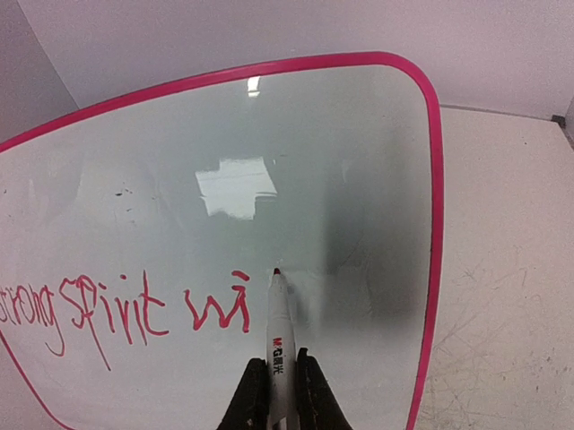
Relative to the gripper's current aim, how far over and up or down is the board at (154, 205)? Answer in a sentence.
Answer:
Lining the jaws up with the board requires a translation of 2.5 inches to the left and 1.1 inches up.
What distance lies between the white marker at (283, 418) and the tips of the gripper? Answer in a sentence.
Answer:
The gap between the jaw tips and the white marker is about 1.3 inches.
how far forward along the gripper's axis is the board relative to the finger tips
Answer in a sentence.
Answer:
The approach depth from the fingertips to the board is about 2.8 inches.
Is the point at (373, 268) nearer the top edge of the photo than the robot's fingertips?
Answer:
Yes.
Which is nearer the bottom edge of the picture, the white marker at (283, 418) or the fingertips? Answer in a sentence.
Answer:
The white marker at (283, 418) is nearer the bottom of the picture than the fingertips.
